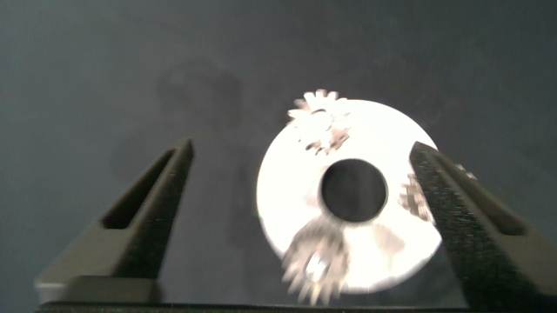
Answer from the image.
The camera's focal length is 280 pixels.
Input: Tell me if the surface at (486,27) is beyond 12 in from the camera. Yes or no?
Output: no
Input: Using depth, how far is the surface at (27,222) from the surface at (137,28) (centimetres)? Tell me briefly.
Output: Straight-line distance, the surface at (27,222) to the surface at (137,28): 18.6 cm.
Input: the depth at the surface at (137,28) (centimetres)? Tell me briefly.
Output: The depth of the surface at (137,28) is 23.9 cm.
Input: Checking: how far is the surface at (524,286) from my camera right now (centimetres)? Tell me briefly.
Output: In this image, the depth of the surface at (524,286) is roughly 6.5 cm.
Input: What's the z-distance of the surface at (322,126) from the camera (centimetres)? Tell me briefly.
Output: The depth of the surface at (322,126) is 21.4 cm.
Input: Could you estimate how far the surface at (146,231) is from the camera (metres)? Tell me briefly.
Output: The camera sees the surface at (146,231) at a depth of 0.079 m.
